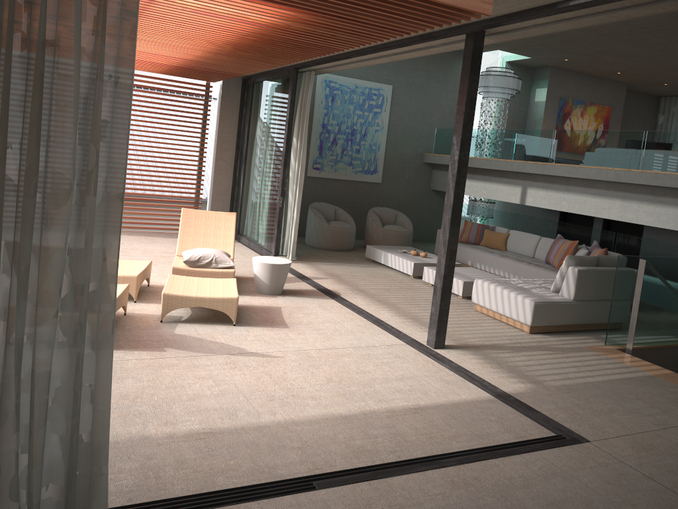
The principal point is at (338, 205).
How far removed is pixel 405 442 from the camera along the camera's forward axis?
3610mm

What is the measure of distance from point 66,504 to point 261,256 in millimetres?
4864

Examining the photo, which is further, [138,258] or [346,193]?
[346,193]

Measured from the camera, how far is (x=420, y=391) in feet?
14.6

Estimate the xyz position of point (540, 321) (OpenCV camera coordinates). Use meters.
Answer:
(2.19, 1.25, 6.35)

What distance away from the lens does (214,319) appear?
5.70 metres

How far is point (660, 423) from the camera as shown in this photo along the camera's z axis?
4.30 meters

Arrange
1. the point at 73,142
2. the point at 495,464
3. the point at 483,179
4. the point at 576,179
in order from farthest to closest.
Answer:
the point at 483,179
the point at 576,179
the point at 495,464
the point at 73,142

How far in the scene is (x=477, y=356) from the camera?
212 inches

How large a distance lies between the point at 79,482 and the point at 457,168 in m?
3.93

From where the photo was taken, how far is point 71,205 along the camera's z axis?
2.25 m

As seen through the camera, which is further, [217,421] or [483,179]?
[483,179]

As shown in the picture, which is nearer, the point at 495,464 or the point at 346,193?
the point at 495,464

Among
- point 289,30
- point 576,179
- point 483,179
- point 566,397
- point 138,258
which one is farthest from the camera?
point 483,179

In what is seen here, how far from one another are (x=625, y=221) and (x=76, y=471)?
8323mm

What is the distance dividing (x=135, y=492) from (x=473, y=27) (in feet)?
13.9

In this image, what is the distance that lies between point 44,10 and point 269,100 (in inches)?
297

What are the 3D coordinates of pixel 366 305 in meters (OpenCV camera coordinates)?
(0.32, 1.17, 6.80)

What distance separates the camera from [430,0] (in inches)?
150

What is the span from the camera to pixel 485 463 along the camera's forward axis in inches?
135

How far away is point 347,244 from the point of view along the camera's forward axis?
416 inches

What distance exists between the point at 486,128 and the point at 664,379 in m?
9.03

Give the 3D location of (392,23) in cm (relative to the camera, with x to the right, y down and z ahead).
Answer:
(42, -142, 458)
